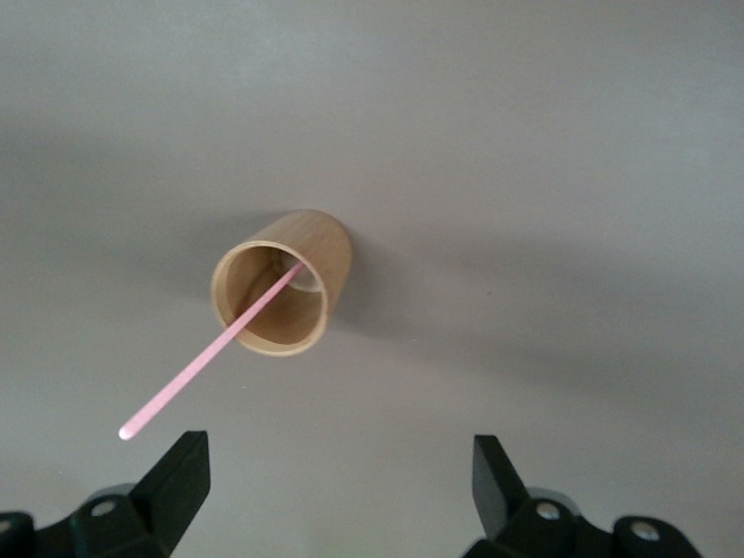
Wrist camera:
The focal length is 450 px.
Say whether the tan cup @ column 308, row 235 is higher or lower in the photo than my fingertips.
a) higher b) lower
a)

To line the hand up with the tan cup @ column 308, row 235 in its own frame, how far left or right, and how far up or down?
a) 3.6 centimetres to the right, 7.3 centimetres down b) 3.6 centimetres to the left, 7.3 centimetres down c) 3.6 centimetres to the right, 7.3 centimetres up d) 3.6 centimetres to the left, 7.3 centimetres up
d)

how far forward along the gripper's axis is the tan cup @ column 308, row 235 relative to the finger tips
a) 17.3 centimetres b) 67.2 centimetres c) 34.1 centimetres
a)

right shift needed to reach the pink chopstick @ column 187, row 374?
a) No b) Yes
a)

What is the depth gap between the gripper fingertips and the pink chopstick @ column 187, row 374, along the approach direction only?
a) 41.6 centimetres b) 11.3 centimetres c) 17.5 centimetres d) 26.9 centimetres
b)

